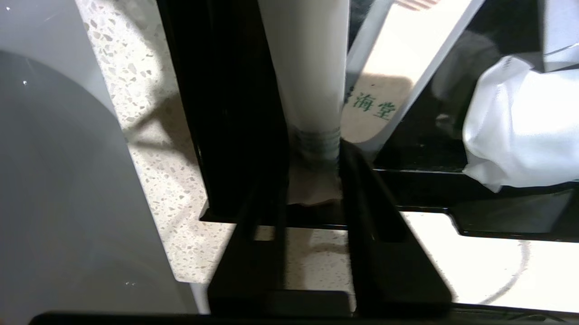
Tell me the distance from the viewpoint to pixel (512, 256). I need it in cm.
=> 21.7 centimeters
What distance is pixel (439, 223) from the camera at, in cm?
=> 20.4 centimeters
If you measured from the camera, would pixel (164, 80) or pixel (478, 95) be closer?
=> pixel (478, 95)
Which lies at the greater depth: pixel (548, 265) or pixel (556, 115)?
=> pixel (548, 265)
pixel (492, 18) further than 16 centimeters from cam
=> no
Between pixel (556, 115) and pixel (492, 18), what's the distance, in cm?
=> 4.9 centimeters
